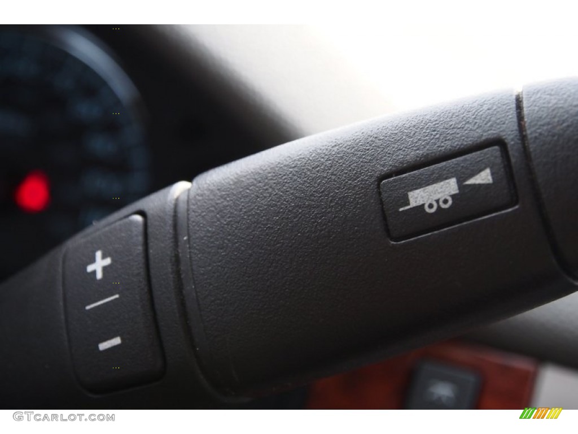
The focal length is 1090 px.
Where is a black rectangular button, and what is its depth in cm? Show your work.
Location: (111, 309)
Endpoints: (107, 227), (116, 389)
Span in the image = √((116 − 107)² + (389 − 227)²) = 162 px
Physical span ≈ 2.2 cm
Distance from the camera = focal length × physical span ÷ span in the image = 1090 × 2.2 ÷ 162 = 14.8 cm
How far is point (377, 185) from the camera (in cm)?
13.3
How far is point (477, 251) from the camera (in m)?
0.129
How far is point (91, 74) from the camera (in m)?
0.188
